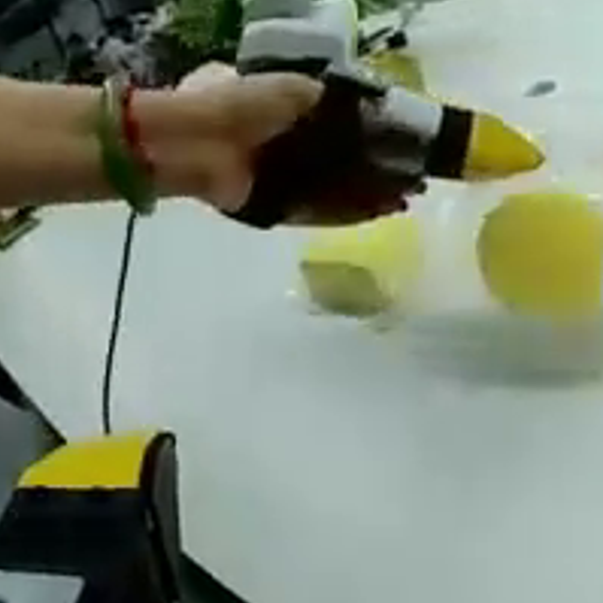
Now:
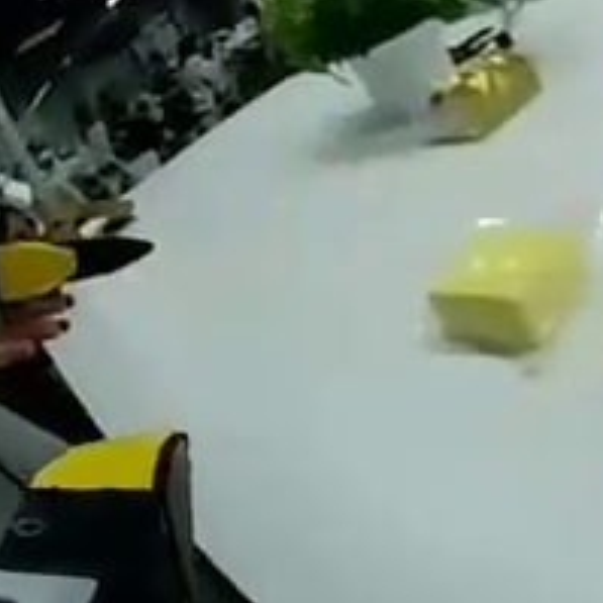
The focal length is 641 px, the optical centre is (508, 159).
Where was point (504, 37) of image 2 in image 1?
[398, 37]
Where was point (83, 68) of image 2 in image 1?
[4, 46]
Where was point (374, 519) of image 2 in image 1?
[245, 447]
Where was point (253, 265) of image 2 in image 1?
[158, 240]
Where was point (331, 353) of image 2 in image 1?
[220, 314]
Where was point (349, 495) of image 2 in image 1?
[227, 428]
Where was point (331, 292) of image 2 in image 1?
[224, 263]
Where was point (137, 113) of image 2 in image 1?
hidden
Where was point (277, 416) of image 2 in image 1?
[172, 368]
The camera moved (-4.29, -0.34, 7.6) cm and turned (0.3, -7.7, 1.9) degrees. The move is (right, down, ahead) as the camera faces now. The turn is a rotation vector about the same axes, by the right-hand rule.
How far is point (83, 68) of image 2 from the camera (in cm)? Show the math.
Same point in image 1: (4, 46)
Lens distortion: too large to triangulate
Depth ≈ 482.2 cm
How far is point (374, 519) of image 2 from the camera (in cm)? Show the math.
Same point in image 1: (245, 447)
Lens distortion: too large to triangulate
Depth ≈ 31.7 cm
